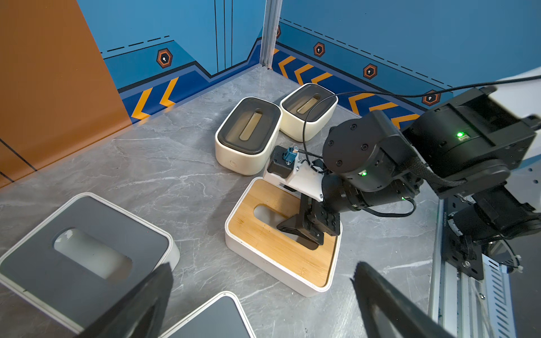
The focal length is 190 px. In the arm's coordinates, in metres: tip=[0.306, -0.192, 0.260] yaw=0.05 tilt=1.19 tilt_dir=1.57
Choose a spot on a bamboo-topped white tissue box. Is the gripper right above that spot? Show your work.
Bamboo-topped white tissue box: pixel (280, 255)
Spot straight below the gripper: (244, 314)
Gap right in the picture ≈ 0.050 m
Gap up in the picture ≈ 0.069 m
Picture right, in the arm's axes = (cos(yaw), sin(yaw)) = (cos(0.05), sin(0.05)) = (0.999, 0.050)
Picture up, in the arm's axes = (-sin(yaw), cos(yaw)) = (-0.050, 0.999)
Move = gap right * picture right + gap up * picture up = 0.050 * (0.999, 0.050) + 0.069 * (-0.050, 0.999) = (0.046, 0.071) m
Goal = tip + move = (0.306, -0.192) + (0.046, 0.071) = (0.352, -0.121) m
Length of the move = sqrt(0.046^2 + 0.071^2) = 0.085 m
Lined up (within 0.02 m)? 0.085 >= 0.02, so no
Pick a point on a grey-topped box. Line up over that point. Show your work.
Grey-topped box: pixel (82, 251)
Spot straight below the gripper: (244, 314)
Gap right in the picture ≈ -0.222 m
Gap up in the picture ≈ 0.061 m
Picture right, in the arm's axes = (cos(yaw), sin(yaw)) = (cos(0.05), sin(0.05)) = (0.999, 0.050)
Picture up, in the arm's axes = (-sin(yaw), cos(yaw)) = (-0.050, 0.999)
Move = gap right * picture right + gap up * picture up = -0.222 * (0.999, 0.050) + 0.061 * (-0.050, 0.999) = (-0.225, 0.050) m
Goal = tip + move = (0.306, -0.192) + (-0.225, 0.050) = (0.081, -0.142) m
Length of the move = sqrt((-0.225)^2 + 0.050^2) = 0.230 m
Lined up to begin with (within 0.02 m)? 0.230 >= 0.02, so no
